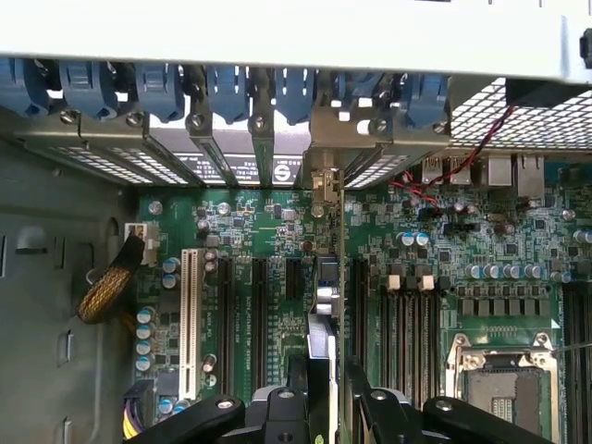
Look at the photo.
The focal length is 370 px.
> Tell me the distance from the viewpoint to point (339, 16). Use cm.
7.9 centimetres
> How far back from the lens is point (106, 295) in cm?
15.3 centimetres
> From this vantage point, how far off is point (17, 159) in cm?
12.6 centimetres
